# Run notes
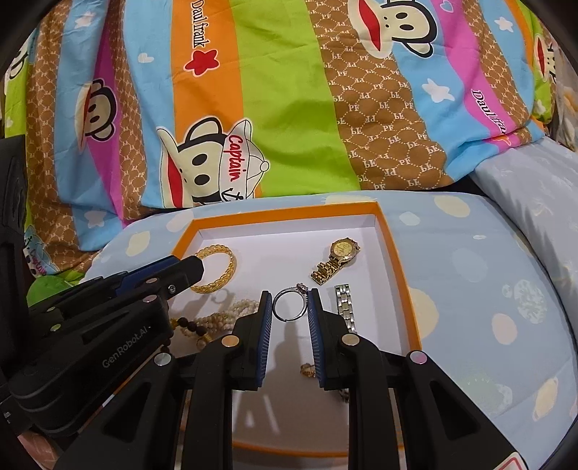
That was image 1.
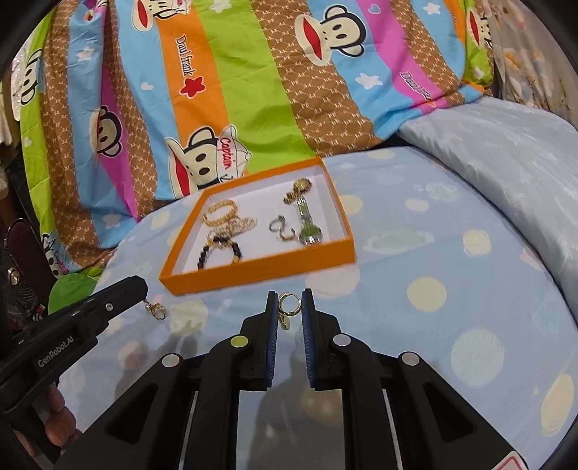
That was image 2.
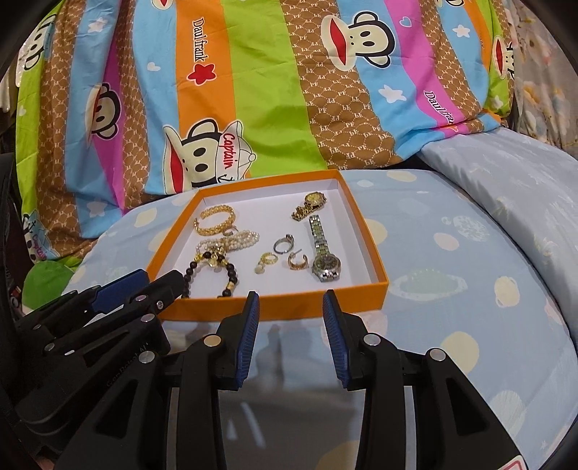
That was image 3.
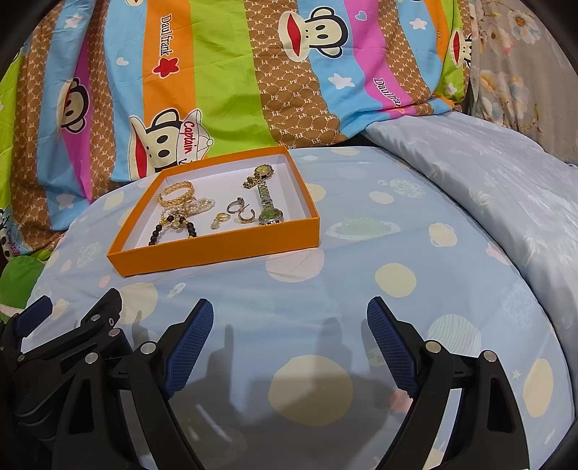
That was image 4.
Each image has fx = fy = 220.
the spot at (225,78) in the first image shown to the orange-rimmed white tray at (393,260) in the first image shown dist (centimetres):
39.5
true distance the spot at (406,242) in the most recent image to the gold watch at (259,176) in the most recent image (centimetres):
20.9
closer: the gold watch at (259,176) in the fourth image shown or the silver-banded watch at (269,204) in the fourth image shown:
silver-banded watch
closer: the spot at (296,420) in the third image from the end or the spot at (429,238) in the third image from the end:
spot at (296,420) in the third image from the end
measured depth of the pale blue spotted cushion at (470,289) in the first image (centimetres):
14.5
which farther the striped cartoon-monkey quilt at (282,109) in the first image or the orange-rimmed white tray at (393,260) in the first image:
striped cartoon-monkey quilt
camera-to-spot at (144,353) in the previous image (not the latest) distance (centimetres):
6.3
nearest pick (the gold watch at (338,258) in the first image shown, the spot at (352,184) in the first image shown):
gold watch at (338,258) in the first image shown
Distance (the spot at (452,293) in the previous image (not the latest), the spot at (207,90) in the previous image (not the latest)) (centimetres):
55.7
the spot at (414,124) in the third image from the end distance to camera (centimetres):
34.6
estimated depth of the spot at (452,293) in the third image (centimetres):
15.0
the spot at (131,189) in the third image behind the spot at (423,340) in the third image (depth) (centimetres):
32.4
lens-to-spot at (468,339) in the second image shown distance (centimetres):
11.5
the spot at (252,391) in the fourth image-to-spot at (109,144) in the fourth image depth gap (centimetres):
29.3
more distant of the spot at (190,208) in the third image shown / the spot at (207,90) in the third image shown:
spot at (207,90) in the third image shown
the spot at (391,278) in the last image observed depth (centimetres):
16.6
